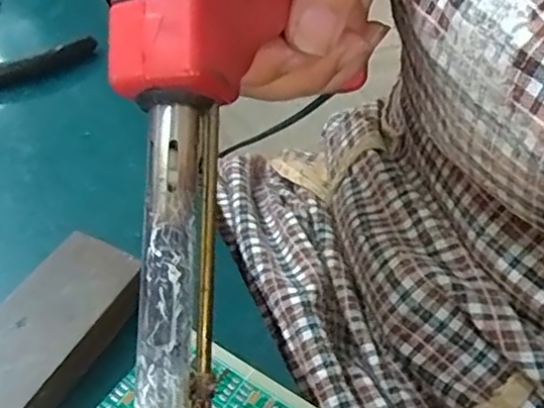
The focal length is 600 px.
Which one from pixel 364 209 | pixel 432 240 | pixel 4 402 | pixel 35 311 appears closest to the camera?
pixel 4 402

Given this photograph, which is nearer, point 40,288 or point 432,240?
point 40,288

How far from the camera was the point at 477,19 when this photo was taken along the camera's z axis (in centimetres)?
18.1

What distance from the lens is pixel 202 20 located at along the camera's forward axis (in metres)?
0.14

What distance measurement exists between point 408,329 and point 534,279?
5.0 centimetres

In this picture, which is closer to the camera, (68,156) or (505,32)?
(505,32)

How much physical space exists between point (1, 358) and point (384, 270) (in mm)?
151

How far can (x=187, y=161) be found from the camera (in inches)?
5.78

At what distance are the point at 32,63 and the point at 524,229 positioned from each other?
0.24 metres

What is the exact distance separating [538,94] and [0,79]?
0.25 m

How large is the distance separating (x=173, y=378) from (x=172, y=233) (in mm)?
34

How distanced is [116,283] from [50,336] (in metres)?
0.03

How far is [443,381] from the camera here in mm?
232

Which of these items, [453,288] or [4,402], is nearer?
[4,402]

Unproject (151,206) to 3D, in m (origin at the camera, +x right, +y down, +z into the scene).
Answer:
(-0.030, 0.001, 0.144)

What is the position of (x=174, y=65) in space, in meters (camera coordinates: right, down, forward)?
(-0.023, -0.032, 0.137)

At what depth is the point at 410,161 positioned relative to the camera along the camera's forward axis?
0.29m

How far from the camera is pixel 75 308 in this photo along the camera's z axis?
0.19m

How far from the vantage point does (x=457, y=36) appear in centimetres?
18.8

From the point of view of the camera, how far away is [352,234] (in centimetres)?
27.9

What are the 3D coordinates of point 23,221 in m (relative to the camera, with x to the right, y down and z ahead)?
(-0.102, 0.007, 0.238)

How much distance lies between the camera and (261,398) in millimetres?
192

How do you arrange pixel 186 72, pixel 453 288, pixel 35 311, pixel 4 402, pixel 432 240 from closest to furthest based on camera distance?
pixel 186 72 → pixel 4 402 → pixel 35 311 → pixel 453 288 → pixel 432 240
